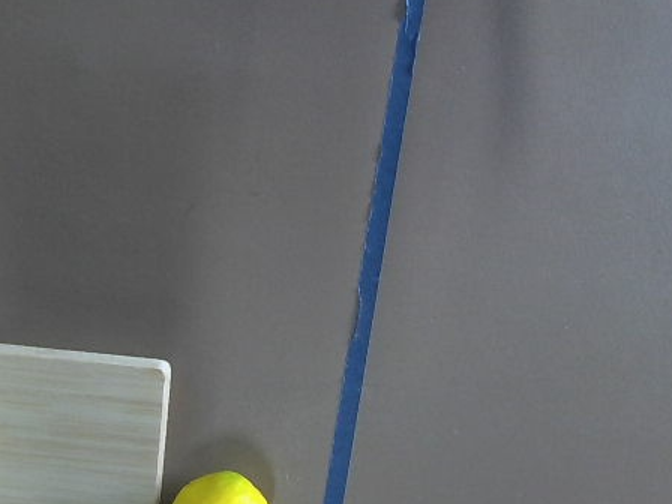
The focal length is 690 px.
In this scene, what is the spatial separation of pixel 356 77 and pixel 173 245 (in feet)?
0.40

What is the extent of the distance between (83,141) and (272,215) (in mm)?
99

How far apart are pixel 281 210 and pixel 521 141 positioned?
12.2 centimetres

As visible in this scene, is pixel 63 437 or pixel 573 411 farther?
pixel 573 411

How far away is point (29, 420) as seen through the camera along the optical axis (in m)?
0.33

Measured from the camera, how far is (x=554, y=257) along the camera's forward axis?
35.4cm

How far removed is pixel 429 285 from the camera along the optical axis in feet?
1.15

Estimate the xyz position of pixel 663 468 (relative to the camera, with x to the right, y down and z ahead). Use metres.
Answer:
(0.169, 0.112, 0.372)

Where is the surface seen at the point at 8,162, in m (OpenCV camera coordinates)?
(-0.160, -0.044, 0.328)

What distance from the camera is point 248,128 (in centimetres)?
33.5

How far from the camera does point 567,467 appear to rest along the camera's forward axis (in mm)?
367

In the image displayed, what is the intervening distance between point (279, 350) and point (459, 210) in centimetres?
11.3

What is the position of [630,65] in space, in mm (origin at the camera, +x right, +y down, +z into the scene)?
(143, -91, 346)

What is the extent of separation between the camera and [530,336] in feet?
1.17

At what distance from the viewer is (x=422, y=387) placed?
357 mm

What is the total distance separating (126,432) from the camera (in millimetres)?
334

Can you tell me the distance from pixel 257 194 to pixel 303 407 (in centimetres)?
11.0

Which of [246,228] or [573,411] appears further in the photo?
[573,411]

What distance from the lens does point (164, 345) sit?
0.34m

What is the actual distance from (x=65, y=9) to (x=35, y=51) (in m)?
0.03
